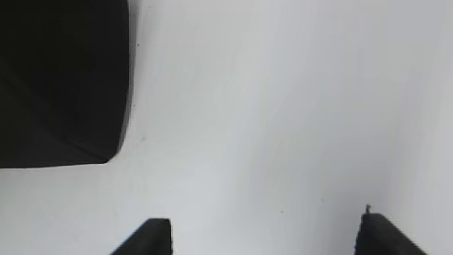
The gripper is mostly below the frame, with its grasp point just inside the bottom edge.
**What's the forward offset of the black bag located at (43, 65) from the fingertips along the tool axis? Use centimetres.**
17.9cm

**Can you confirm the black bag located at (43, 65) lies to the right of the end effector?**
no

